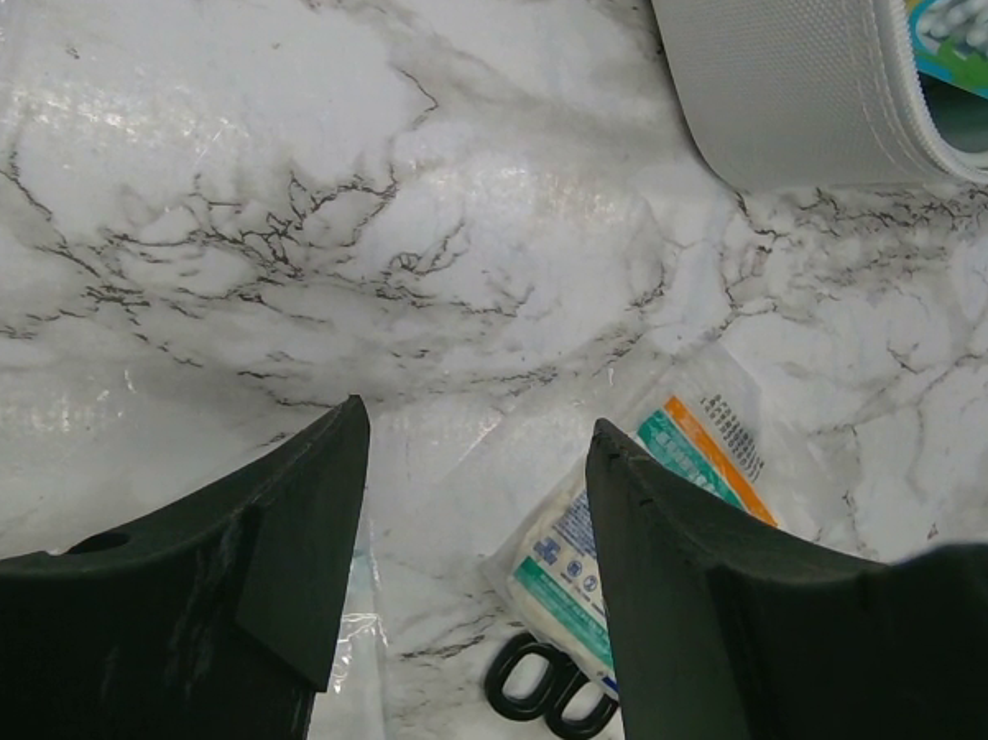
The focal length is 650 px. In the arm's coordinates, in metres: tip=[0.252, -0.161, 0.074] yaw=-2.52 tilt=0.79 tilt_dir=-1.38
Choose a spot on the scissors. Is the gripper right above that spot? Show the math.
Scissors: at (563, 681)
Going straight down, the gripper lands at: (402, 381)
Offset right in the image ≈ 0.060 m
Offset up in the image ≈ -0.126 m
Image right, in the arm's axes = (cos(yaw), sin(yaw)) = (cos(-2.52), sin(-2.52)) = (-0.813, -0.582)
Image up, in the arm's axes = (-sin(yaw), cos(yaw)) = (0.582, -0.813)
Move = offset right × image right + offset up × image up = 0.060 × (-0.813, -0.582) + (-0.126) × (0.582, -0.813) = (-0.122, 0.068) m
Goal = tip + move = (0.252, -0.161) + (-0.122, 0.068) = (0.130, -0.093) m
Distance to move = √((-0.122)² + 0.068²) = 0.140 m
Lined up (within 0.02 m)? 0.140 ≥ 0.02, so no
